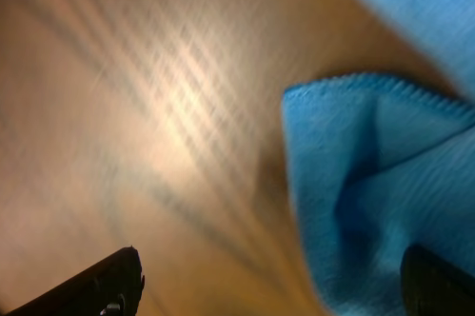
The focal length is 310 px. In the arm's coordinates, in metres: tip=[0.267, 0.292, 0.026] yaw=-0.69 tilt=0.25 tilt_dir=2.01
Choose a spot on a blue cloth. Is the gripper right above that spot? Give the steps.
Blue cloth: pixel (428, 169)
Going straight down, the gripper lands at: (286, 213)
Error right in the picture ≈ 0.047 m
Error up in the picture ≈ 0.027 m
Picture right, in the arm's axes = (cos(yaw), sin(yaw)) = (cos(-0.69), sin(-0.69)) = (0.771, -0.637)
Picture up, in the arm's axes = (-sin(yaw), cos(yaw)) = (0.637, 0.771)
Move = error right × picture right + error up × picture up = 0.047 × (0.771, -0.637) + 0.027 × (0.637, 0.771) = (0.053, -0.009) m
New position = tip + move = (0.267, 0.292) + (0.053, -0.009) = (0.320, 0.283) m
Distance to move = √(0.053² + (-0.009)²) = 0.054 m
Lined up (within 0.02 m)? 0.054 ≥ 0.02, so no
